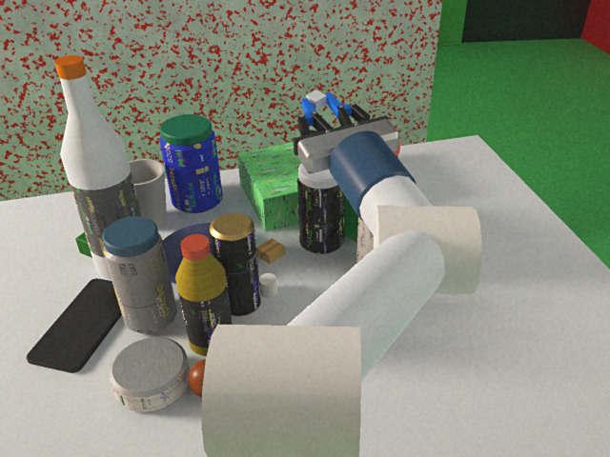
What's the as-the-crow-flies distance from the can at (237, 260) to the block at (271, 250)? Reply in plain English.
A straight line from the can at (237, 260) to the block at (271, 250) would be 0.146 meters long.
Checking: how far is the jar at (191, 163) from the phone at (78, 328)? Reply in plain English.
A string stretched from the jar at (191, 163) to the phone at (78, 328) would measure 0.287 meters.
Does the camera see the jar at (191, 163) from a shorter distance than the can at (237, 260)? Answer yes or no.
No.
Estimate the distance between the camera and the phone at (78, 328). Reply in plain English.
From the lens, the phone at (78, 328) is about 0.757 meters away.
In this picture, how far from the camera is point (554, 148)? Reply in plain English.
The picture puts point (554, 148) at a depth of 2.322 meters.
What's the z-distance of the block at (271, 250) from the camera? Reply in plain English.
The distance between the lens and the block at (271, 250) is 0.858 meters.
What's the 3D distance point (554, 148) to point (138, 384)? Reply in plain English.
The straight-line distance between point (554, 148) and point (138, 384) is 2.096 meters.
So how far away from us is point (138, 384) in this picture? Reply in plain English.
The depth of point (138, 384) is 0.653 meters.
